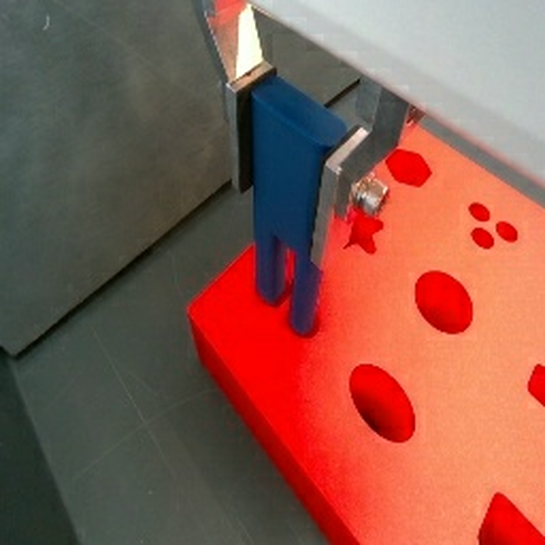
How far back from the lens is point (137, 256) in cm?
28.2 cm
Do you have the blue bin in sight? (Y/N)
N
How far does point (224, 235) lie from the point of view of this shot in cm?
29.4 cm
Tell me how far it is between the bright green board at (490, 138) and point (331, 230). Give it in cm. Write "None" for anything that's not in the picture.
None
